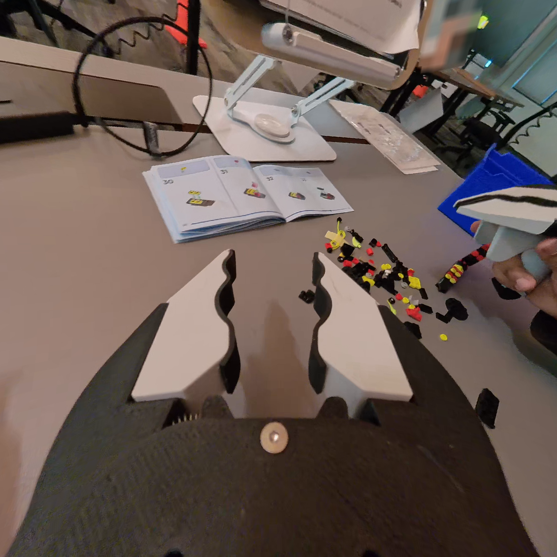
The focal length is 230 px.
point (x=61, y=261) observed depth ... 7.0 inches
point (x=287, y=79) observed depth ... 103.5 inches
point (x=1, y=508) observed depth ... 4.4 inches
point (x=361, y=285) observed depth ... 10.8 inches
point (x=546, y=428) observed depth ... 10.1 inches
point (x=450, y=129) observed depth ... 158.3 inches
